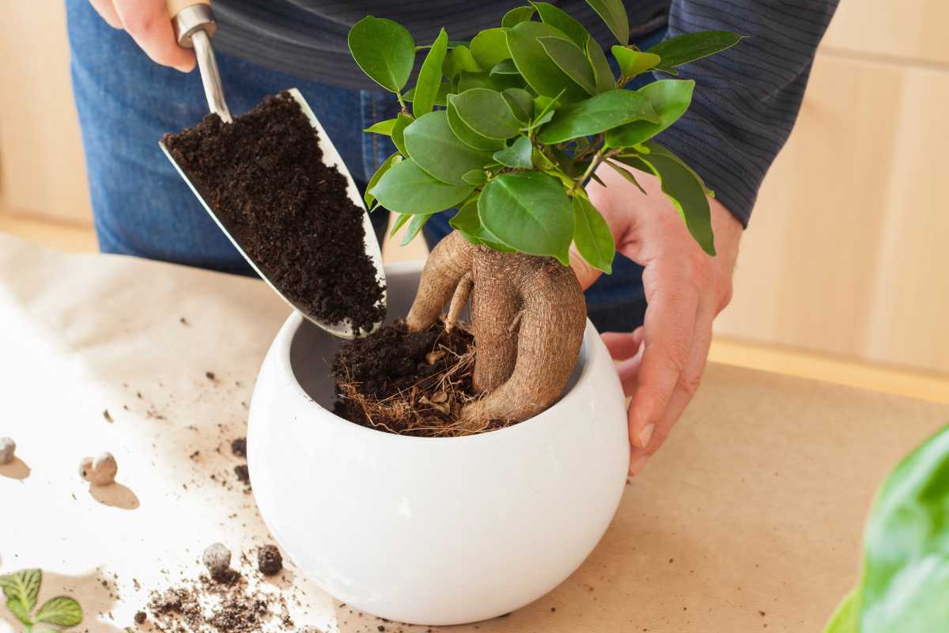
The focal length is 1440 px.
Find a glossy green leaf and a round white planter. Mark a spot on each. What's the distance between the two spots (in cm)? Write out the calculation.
Glossy green leaf: pixel (597, 115), depth ≈ 70.4 cm
Round white planter: pixel (432, 487), depth ≈ 78.4 cm
Offset in the image plane ≈ 20.7 cm
Depth offset = 78.4 − 70.4 = 8.0 cm
Total distance = √(offset in the image plane² + depth offset²) = √(20.7² + 8.0²) = 22.2 cm
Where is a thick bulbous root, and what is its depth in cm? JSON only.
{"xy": [507, 323], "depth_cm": 84.4}
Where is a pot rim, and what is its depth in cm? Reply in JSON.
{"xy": [488, 436], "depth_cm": 79.1}
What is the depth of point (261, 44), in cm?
120.5
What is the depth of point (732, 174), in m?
0.998
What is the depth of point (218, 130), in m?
0.976
